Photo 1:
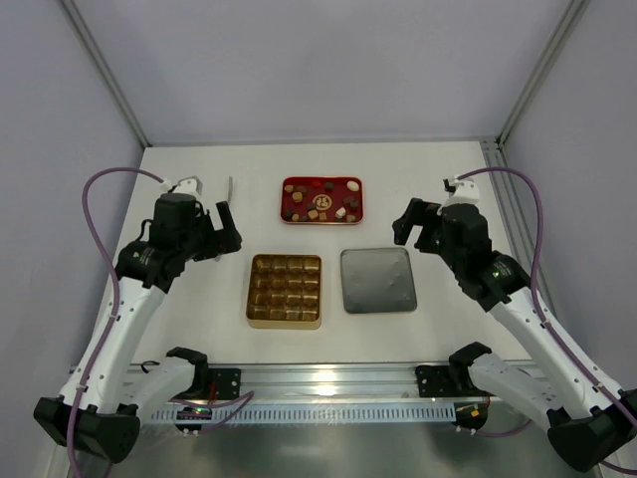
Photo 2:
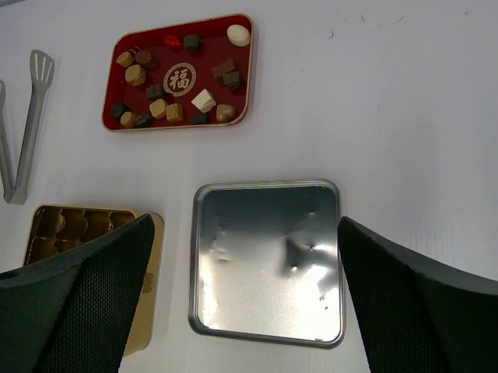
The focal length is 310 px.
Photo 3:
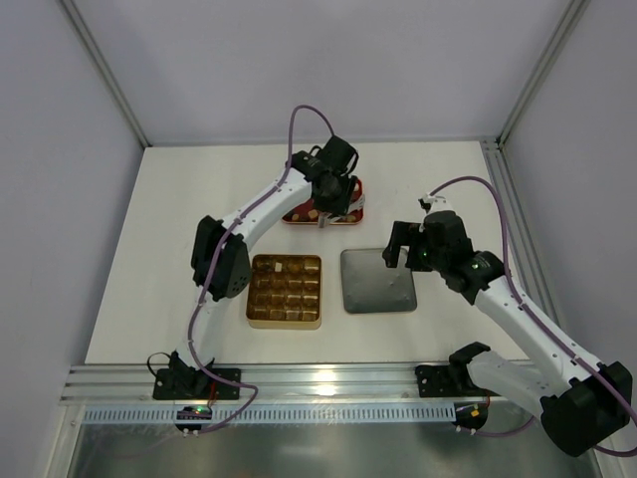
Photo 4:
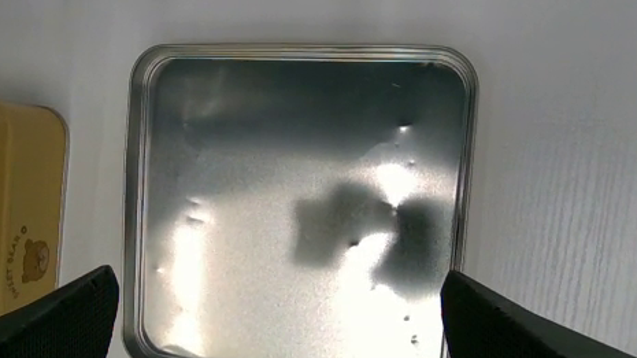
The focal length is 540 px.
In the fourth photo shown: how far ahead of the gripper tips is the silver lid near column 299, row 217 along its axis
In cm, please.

10.4 centimetres

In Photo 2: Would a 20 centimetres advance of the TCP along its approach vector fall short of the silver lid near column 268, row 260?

no

